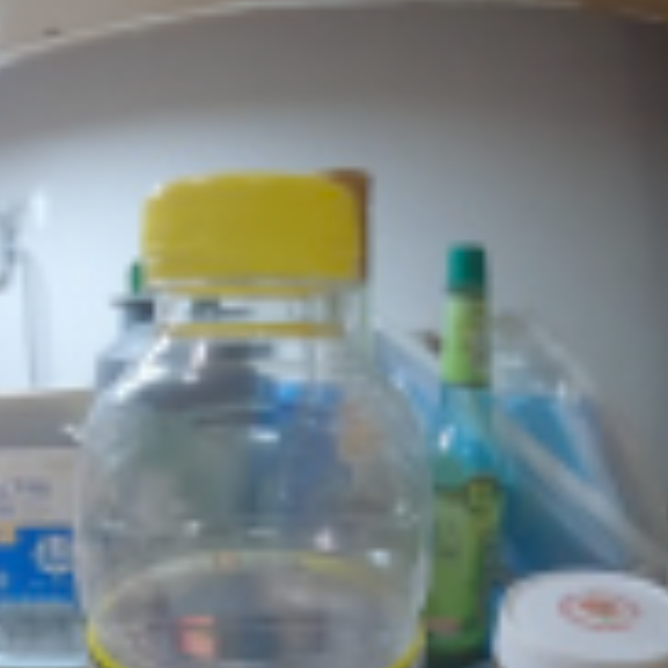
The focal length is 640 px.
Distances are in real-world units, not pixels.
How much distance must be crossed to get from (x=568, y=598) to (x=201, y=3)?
0.479 m

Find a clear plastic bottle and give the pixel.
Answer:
(253, 605)

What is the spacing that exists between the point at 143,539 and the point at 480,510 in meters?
0.283

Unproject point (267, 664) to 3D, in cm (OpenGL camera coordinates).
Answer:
(-0.8, -4.3, -7.6)

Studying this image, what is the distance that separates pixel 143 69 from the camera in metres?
0.615

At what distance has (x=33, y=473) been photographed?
1.259ft

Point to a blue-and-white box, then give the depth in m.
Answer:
(3, 510), 0.380 m

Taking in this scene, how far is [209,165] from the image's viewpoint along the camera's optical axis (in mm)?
619

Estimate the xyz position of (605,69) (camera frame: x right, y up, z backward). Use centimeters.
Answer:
(27.4, 27.0, -55.7)

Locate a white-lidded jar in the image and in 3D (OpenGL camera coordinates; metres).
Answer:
[590,649], at (0.093, -0.105, -0.191)

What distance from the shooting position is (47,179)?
2.085 feet

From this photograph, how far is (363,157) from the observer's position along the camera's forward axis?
596mm

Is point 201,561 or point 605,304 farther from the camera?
point 605,304

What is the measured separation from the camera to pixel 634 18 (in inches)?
17.59

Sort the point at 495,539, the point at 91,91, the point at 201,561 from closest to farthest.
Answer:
the point at 201,561 < the point at 495,539 < the point at 91,91

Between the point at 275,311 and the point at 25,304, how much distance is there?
0.650 meters

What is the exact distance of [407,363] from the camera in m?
0.361

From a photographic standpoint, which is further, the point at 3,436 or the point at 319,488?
the point at 3,436

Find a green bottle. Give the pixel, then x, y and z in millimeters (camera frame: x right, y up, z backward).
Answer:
(473,444), at (76, -57, -339)

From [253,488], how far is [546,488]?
0.303 metres

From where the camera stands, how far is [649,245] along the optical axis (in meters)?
0.563
